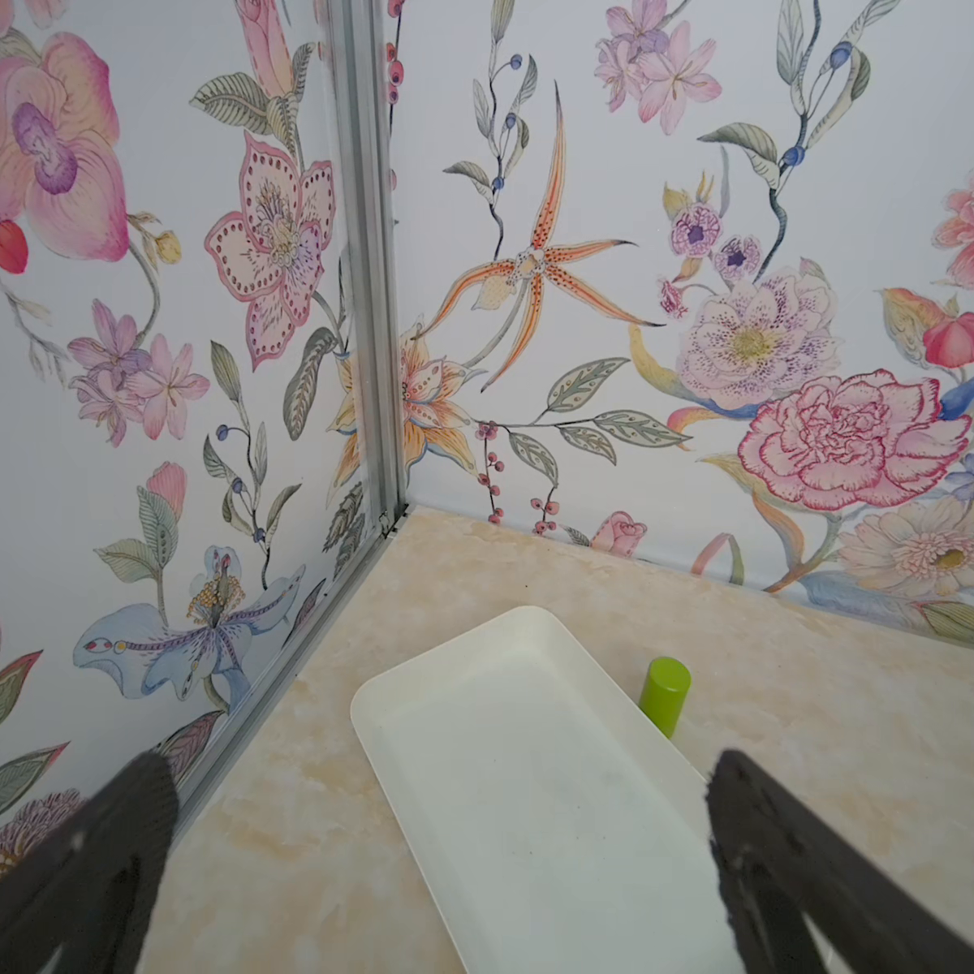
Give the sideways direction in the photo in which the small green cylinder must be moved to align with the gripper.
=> left
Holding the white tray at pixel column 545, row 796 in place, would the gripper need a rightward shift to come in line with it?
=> Yep
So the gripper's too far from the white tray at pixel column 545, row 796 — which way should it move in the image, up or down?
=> down
